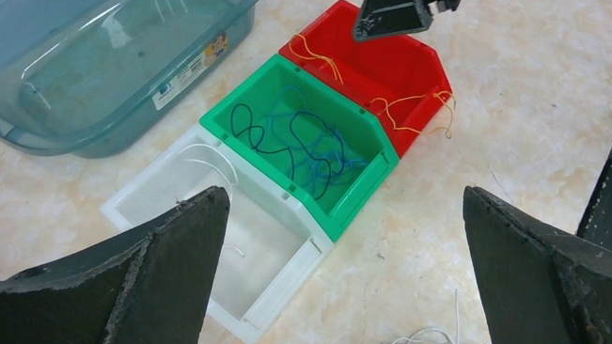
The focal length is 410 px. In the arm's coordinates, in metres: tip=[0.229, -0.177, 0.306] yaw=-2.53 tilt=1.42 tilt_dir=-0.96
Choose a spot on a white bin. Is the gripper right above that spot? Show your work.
White bin: pixel (277, 243)
Going straight down, the gripper lands at: (344, 319)
Error right in the image ≈ -0.071 m
Error up in the image ≈ 0.074 m
Image right, in the arm's axes = (cos(yaw), sin(yaw)) = (cos(-2.53), sin(-2.53)) = (-0.819, -0.574)
Image up, in the arm's axes = (-sin(yaw), cos(yaw)) = (0.574, -0.819)
Move = error right × image right + error up × image up = -0.071 × (-0.819, -0.574) + 0.074 × (0.574, -0.819) = (0.101, -0.020) m
Target = tip + move = (0.229, -0.177) + (0.101, -0.020) = (0.330, -0.197) m
Distance to move = √(0.101² + (-0.020)²) = 0.103 m
Lined up (within 0.02 m)? 0.103 ≥ 0.02, so no
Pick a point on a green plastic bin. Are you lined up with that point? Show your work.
Green plastic bin: pixel (311, 139)
Going straight down, the gripper lands at: (344, 319)
Error right in the image ≈ -0.039 m
Error up in the image ≈ 0.200 m
Image right, in the arm's axes = (cos(yaw), sin(yaw)) = (cos(-2.53), sin(-2.53)) = (-0.819, -0.574)
Image up, in the arm's axes = (-sin(yaw), cos(yaw)) = (0.574, -0.819)
Move = error right × image right + error up × image up = -0.039 × (-0.819, -0.574) + 0.200 × (0.574, -0.819) = (0.147, -0.141) m
Target = tip + move = (0.229, -0.177) + (0.147, -0.141) = (0.376, -0.318) m
Distance to move = √(0.147² + (-0.141)²) = 0.204 m
Lined up (within 0.02 m)? 0.204 ≥ 0.02, so no
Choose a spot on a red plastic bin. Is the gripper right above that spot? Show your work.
Red plastic bin: pixel (391, 70)
Going straight down, the gripper lands at: (344, 319)
Error right in the image ≈ 0.060 m
Error up in the image ≈ 0.296 m
Image right, in the arm's axes = (cos(yaw), sin(yaw)) = (cos(-2.53), sin(-2.53)) = (-0.819, -0.574)
Image up, in the arm's axes = (-sin(yaw), cos(yaw)) = (0.574, -0.819)
Move = error right × image right + error up × image up = 0.060 × (-0.819, -0.574) + 0.296 × (0.574, -0.819) = (0.121, -0.277) m
Target = tip + move = (0.229, -0.177) + (0.121, -0.277) = (0.350, -0.454) m
Distance to move = √(0.121² + (-0.277)²) = 0.302 m
Lined up (within 0.02 m)? 0.302 ≥ 0.02, so no
